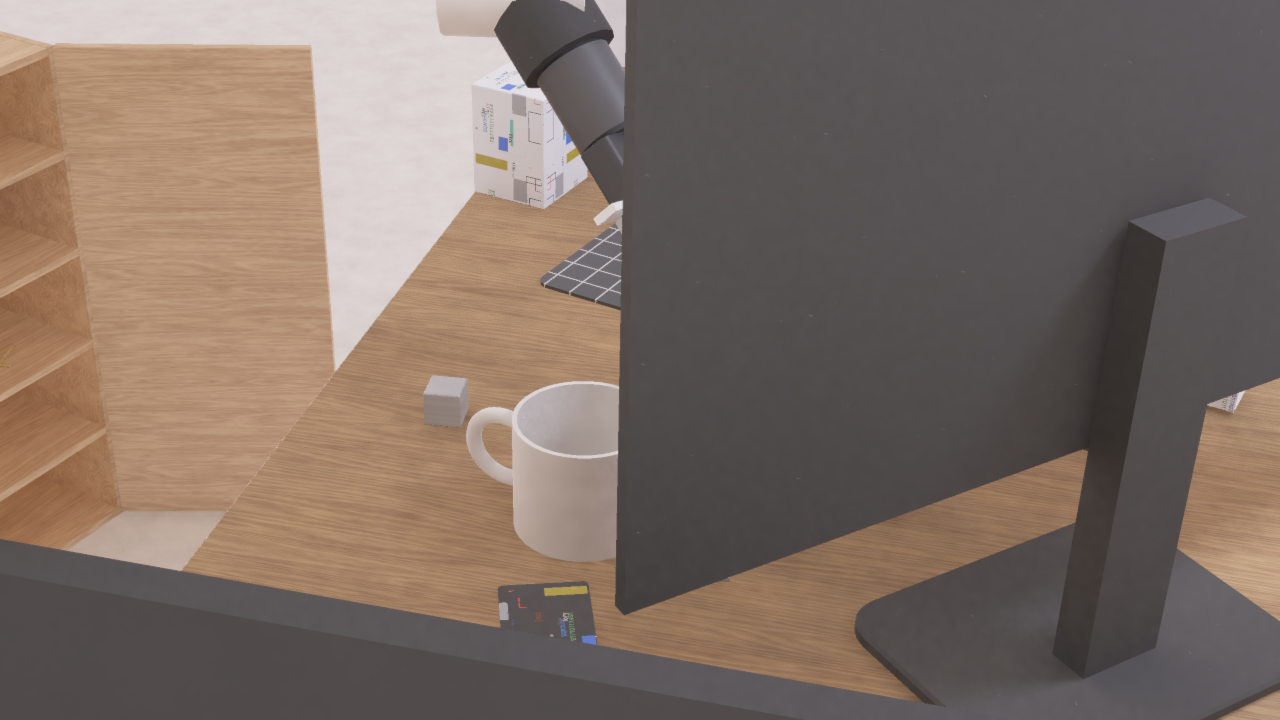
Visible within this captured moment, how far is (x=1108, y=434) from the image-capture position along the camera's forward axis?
3.041 feet

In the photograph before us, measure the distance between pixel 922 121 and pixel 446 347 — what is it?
0.605 metres

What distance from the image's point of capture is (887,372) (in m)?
0.836

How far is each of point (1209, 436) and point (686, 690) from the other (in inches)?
27.37

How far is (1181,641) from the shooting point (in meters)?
1.025

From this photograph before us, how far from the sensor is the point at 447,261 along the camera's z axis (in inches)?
56.26

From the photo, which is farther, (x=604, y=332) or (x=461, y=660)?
(x=604, y=332)

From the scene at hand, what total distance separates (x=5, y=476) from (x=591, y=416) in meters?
1.439

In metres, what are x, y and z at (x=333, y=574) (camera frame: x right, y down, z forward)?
(-0.183, 0.128, 1.078)

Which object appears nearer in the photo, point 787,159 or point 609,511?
point 787,159

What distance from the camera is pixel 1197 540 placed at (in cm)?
112.6

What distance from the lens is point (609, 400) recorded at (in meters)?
1.131

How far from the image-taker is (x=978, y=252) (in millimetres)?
831

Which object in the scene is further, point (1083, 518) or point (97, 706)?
point (1083, 518)

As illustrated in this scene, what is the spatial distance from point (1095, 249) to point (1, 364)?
5.814 feet

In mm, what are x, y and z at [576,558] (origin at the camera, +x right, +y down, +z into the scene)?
(-38, 120, 1092)

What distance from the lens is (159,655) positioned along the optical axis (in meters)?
0.698
